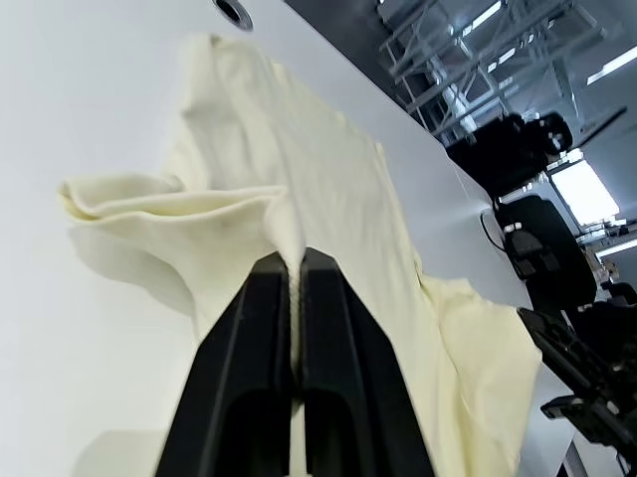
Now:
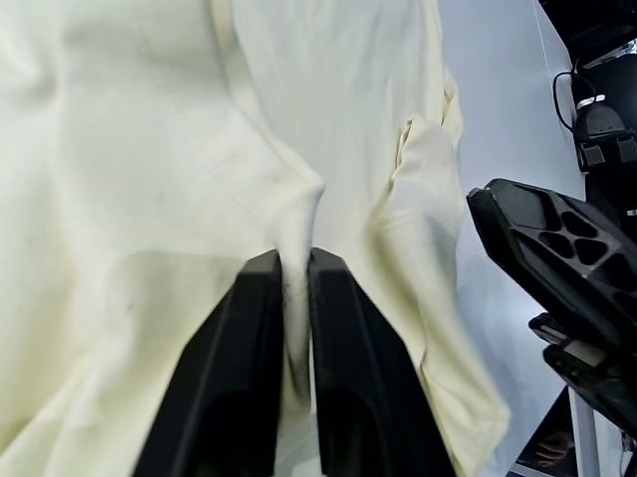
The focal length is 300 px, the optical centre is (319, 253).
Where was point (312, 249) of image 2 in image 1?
on the gripper
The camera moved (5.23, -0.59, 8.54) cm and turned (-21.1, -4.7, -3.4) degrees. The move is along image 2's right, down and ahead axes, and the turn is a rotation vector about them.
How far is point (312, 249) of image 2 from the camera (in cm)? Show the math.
Match in image 1: it moves with the camera, so can't triangulate
Depth ≈ 8.7 cm
